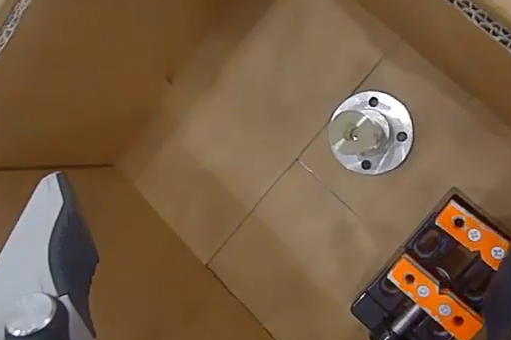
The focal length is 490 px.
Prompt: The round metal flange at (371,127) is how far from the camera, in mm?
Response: 321 millimeters

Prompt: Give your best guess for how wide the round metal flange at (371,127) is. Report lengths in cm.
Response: 5.7 centimeters

